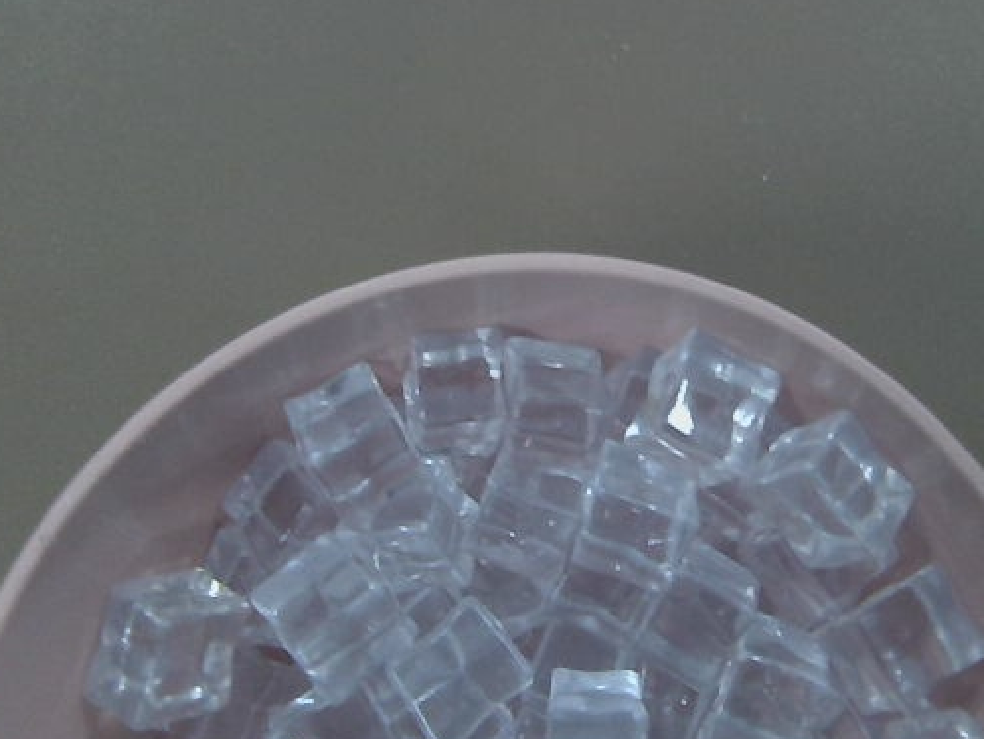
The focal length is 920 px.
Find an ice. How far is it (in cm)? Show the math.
Position in the image: (163, 662)
Endpoints: (101, 634), (232, 664)
Span in the image = sqrt((232 - 101)^2 + (664 - 634)^2) = 134 px
Physical span: about 2.6 cm
Distance = focal length * physical span / span in the image = 920 * 2.6 / 134 = 17.9 cm
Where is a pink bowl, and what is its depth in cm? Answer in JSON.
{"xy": [135, 514], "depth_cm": 17.5}
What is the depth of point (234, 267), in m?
0.266
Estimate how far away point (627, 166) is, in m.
0.277
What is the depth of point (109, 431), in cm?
25.6
